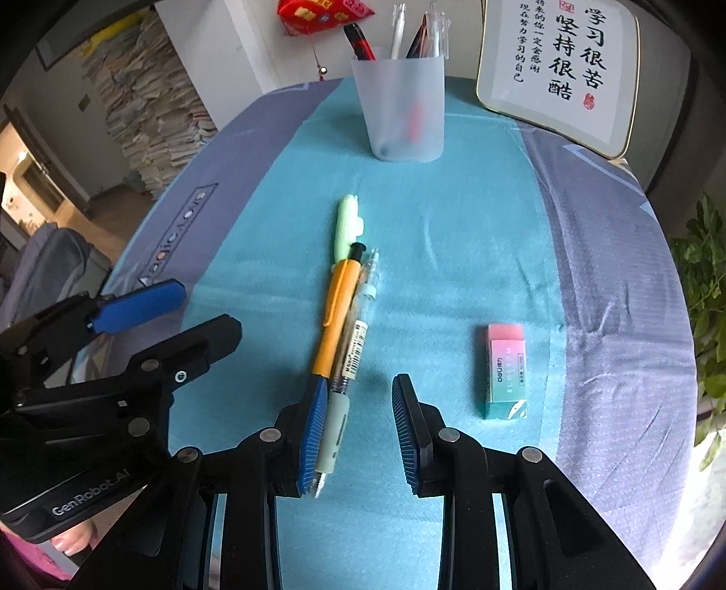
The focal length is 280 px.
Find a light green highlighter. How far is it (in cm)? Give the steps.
Pixel: (348, 224)
Edge pixels: (335, 228), (363, 231)
Span in pixels = sqrt((363 - 335)^2 + (231 - 228)^2) = 28 px
True span: about 1.8 cm
Distance from the camera = focal length * true span / span in pixels = 280 * 1.8 / 28 = 18.0 cm
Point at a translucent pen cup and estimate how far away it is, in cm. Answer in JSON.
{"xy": [402, 106], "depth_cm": 16.2}
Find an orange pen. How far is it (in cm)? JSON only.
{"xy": [338, 312], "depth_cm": 14.7}
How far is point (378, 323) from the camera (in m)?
0.15
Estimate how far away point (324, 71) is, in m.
0.42
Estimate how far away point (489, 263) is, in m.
0.15
